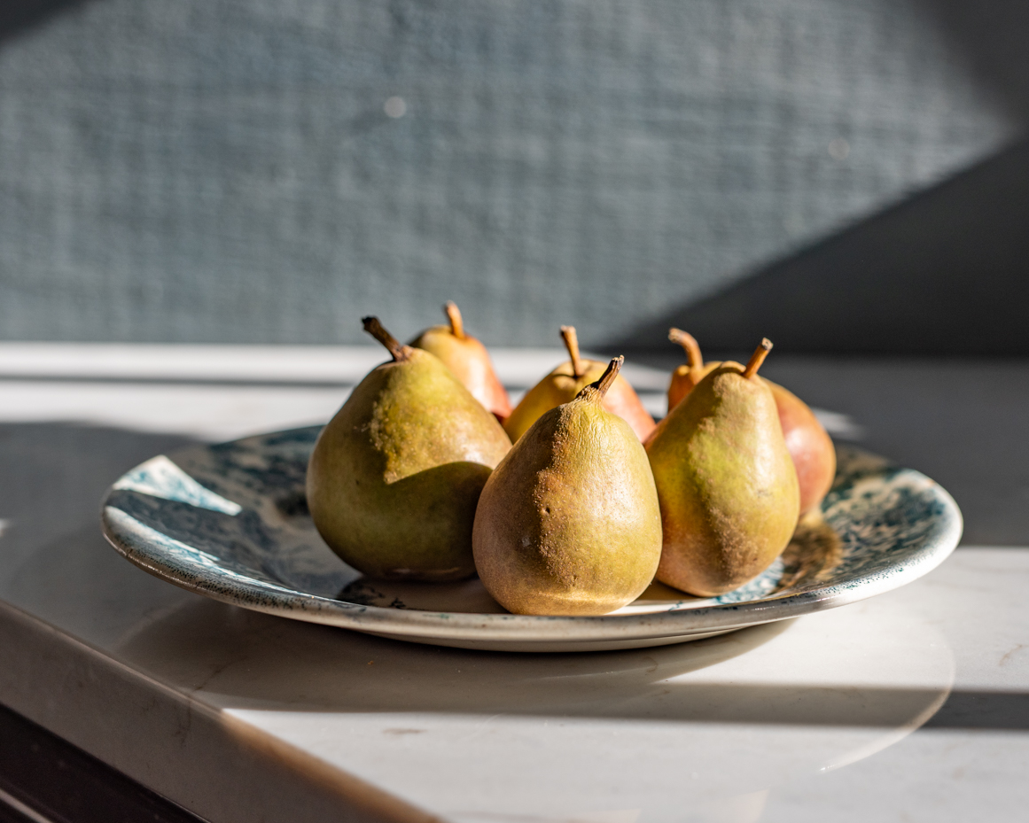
Q: How far are the reddish pear at x=466, y=361 and the pear at x=403, y=469 from each other?
A: about 10 cm
Q: How much does the ceramic plate measure along its longest side?
A: about 27 cm
Q: How wide is the pear at x=403, y=469 from the gripper's point of view?
A: about 8 cm
